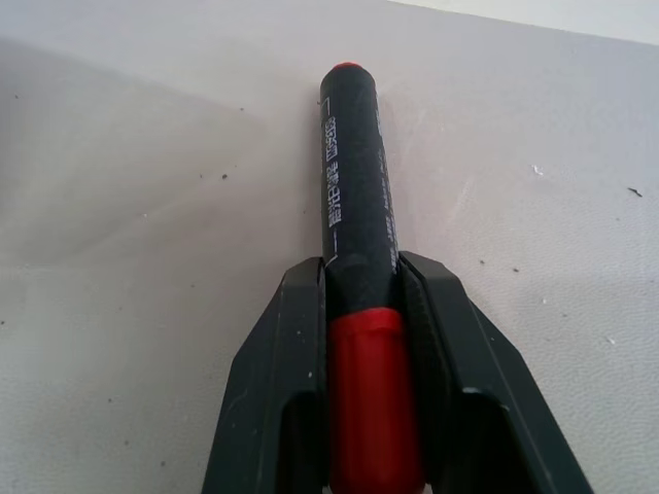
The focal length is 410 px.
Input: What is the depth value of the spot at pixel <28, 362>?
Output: 92 millimetres
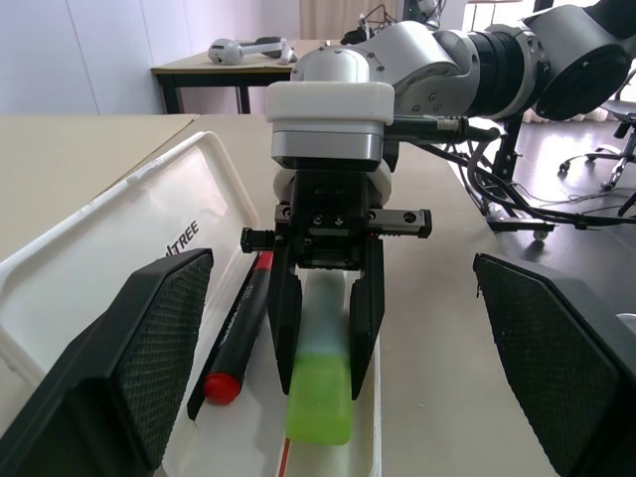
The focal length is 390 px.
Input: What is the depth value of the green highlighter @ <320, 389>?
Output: 163 millimetres
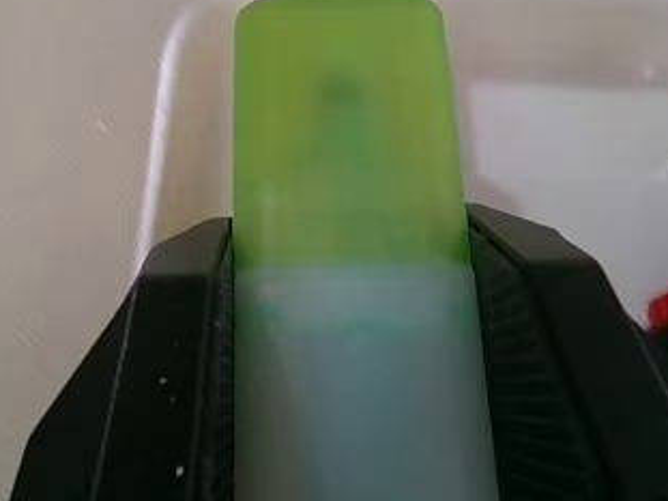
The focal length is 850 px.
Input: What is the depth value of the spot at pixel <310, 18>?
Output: 102 millimetres
